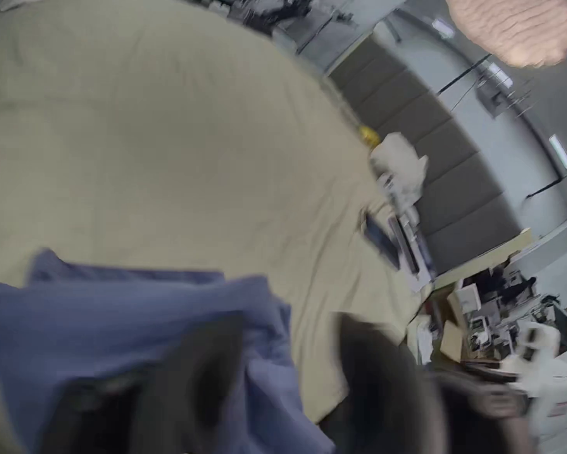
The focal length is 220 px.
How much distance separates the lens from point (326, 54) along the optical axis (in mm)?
2269

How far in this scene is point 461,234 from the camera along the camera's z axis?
591 mm

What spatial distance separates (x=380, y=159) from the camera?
2.059 feet

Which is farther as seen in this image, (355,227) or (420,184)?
(420,184)

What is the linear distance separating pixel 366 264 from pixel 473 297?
72.62 inches

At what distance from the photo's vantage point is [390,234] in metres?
0.485

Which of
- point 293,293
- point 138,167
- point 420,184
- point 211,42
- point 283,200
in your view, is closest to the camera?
point 138,167

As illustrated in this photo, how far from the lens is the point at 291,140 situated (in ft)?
1.251

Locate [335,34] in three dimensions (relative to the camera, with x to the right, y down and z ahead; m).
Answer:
(0.671, -2.584, 2.135)

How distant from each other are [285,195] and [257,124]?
0.138 m

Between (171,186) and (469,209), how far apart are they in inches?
32.48

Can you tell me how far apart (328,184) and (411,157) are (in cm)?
45.1

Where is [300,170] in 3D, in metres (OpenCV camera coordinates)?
(0.027, -0.092, 0.353)

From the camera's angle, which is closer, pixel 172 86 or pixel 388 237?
pixel 172 86

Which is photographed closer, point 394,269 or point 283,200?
point 283,200

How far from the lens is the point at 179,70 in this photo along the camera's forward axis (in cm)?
26.8

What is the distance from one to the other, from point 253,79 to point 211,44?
148 millimetres

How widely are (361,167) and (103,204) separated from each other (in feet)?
1.926

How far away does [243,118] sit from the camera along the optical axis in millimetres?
316

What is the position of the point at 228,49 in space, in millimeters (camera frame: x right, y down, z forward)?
(-142, -436, 417)

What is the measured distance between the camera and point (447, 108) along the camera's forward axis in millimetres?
585

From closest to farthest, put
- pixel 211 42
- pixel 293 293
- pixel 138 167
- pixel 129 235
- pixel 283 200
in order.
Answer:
pixel 129 235, pixel 138 167, pixel 293 293, pixel 283 200, pixel 211 42

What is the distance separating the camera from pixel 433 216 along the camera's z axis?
2.176 ft
